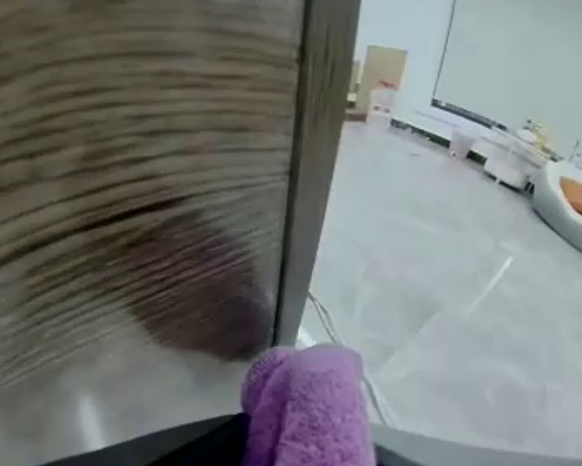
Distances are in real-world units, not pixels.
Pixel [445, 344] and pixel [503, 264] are 67.6 cm apart.
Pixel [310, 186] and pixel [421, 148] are 288.1 cm apart.
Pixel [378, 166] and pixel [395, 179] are 21.0 cm apart.
